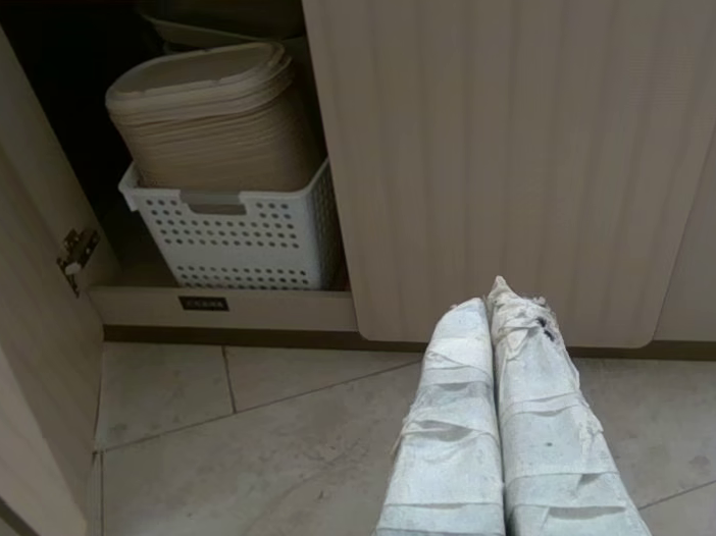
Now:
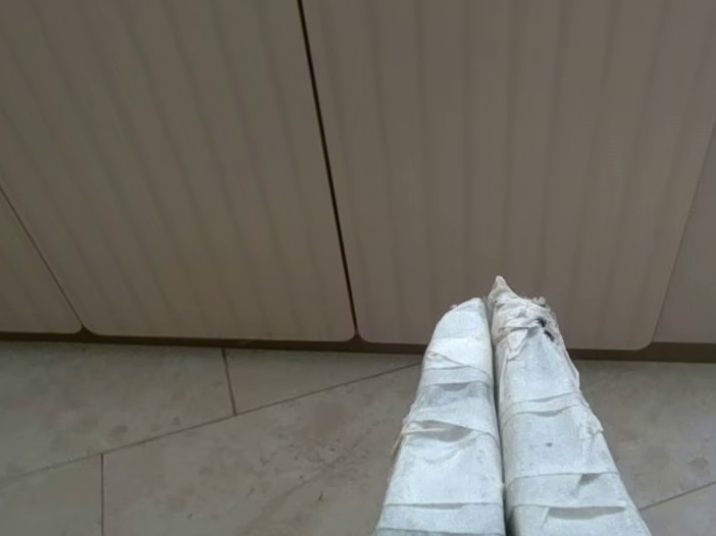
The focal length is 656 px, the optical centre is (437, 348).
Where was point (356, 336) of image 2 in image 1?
[356, 334]
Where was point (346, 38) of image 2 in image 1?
[346, 34]
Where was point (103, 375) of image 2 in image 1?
[102, 373]
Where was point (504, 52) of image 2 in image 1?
[505, 49]
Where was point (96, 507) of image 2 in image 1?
[95, 506]
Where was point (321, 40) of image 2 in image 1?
[321, 36]
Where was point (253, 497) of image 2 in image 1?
[253, 496]
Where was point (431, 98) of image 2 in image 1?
[432, 95]
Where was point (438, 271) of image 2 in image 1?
[438, 269]
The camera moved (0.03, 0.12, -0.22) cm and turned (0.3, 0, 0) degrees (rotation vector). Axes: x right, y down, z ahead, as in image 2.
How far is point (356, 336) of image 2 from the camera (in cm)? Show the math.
In image 1: (356, 334)
Lens distortion: small
With the camera's turn undone = (356, 334) rotated by (-0.3, 0, 0) degrees = (356, 337)
Parallax in y = 337 − 336 = 1 px, too small to triangulate
Estimated depth ≈ 99.3 cm
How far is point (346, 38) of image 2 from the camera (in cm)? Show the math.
In image 1: (346, 34)
Lens distortion: small
With the camera's turn undone = (346, 34) rotated by (-0.3, 0, 0) degrees = (346, 38)
Parallax in x = 346 − 346 = 0 px, too small to triangulate
Estimated depth ≈ 62.7 cm
